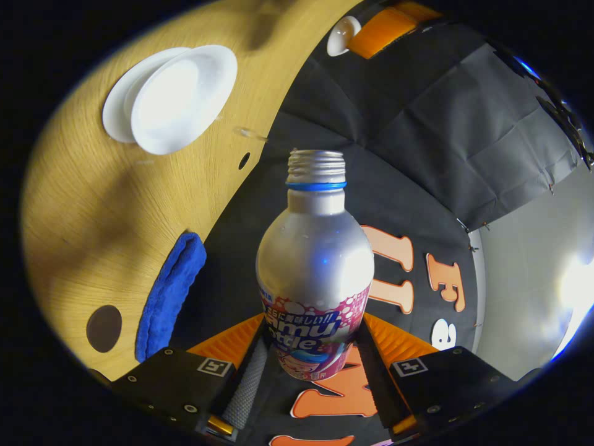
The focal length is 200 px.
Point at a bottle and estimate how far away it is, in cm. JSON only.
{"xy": [314, 262], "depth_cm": 8.3}
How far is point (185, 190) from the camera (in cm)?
29.8
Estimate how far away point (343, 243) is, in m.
0.087
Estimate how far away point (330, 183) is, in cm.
8.6
